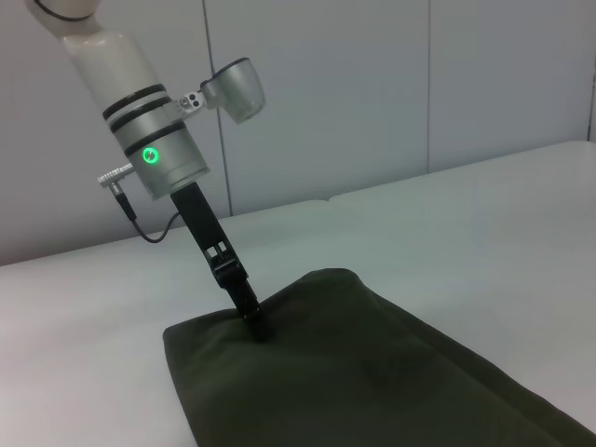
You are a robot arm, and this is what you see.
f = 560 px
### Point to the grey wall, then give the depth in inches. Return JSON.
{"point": [372, 93], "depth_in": 37.6}

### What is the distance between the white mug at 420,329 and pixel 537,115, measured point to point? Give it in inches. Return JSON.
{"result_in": null}

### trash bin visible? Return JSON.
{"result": false}

